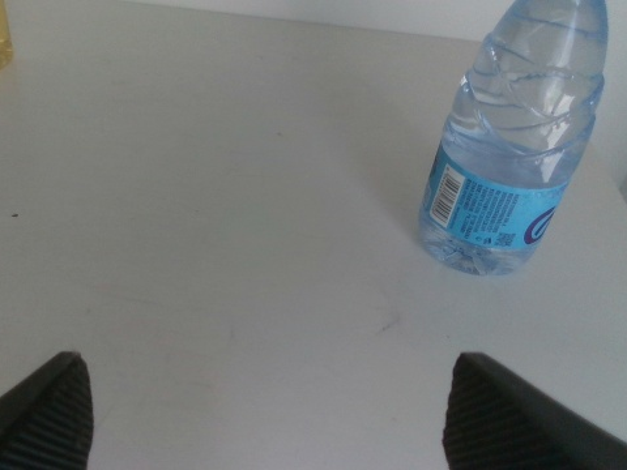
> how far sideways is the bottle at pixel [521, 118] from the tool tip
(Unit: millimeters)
116 mm to the right
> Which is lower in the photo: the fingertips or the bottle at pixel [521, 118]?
the fingertips
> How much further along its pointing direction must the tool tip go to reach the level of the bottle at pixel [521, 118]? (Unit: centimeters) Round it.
~16 cm
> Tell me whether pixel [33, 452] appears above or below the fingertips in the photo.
below
